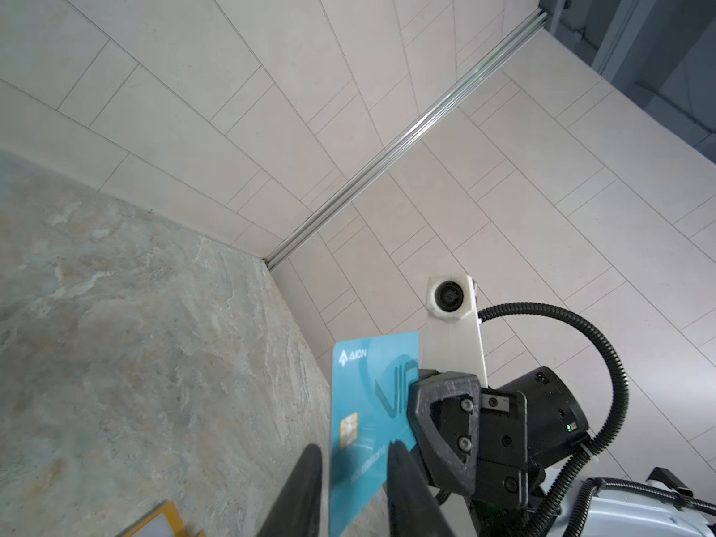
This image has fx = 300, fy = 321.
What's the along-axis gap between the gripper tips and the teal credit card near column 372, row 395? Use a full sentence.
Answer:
Only counting the approach direction, the teal credit card near column 372, row 395 is forward of the fingertip plane by 22 millimetres.
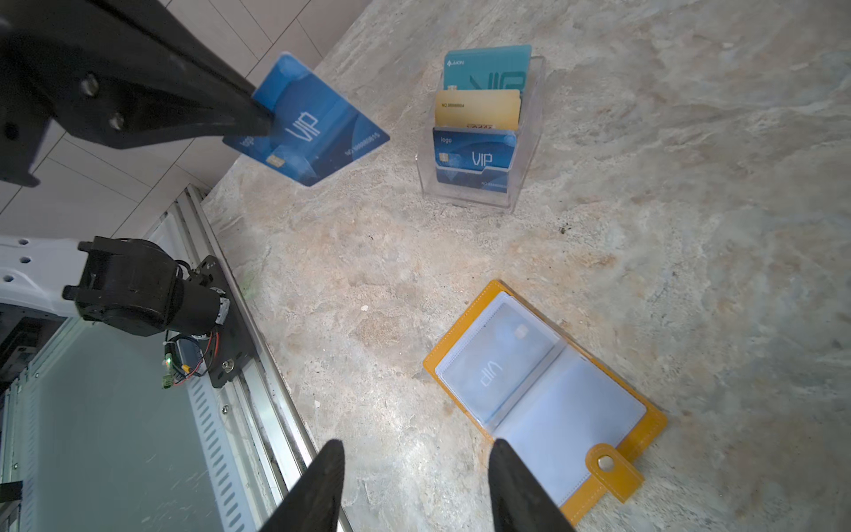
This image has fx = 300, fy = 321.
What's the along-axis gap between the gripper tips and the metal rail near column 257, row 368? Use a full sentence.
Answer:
Only counting the approach direction, the metal rail near column 257, row 368 is forward of the fingertip plane by 238 millimetres.
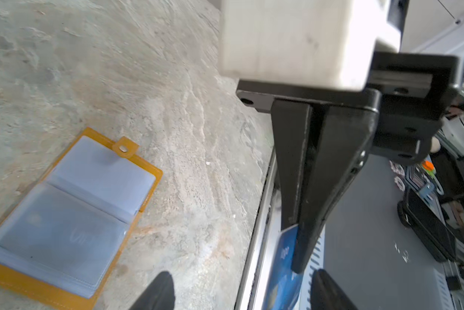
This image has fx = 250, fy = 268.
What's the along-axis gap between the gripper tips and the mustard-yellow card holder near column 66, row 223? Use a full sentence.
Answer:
Only counting the approach direction, the mustard-yellow card holder near column 66, row 223 is forward of the fingertip plane by 126 millimetres.
